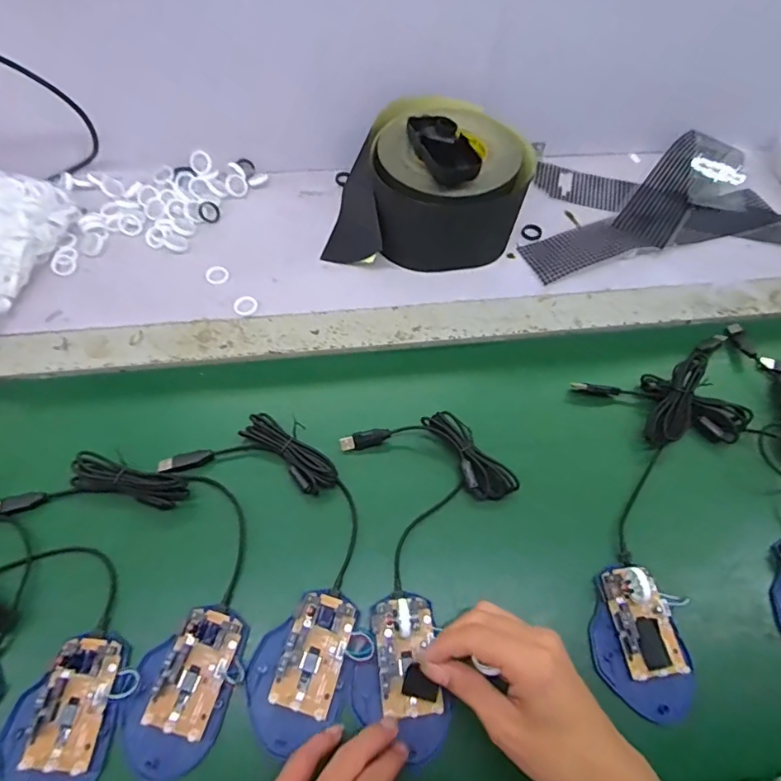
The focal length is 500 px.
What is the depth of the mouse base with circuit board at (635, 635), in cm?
38.8
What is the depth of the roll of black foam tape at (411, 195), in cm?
56.7
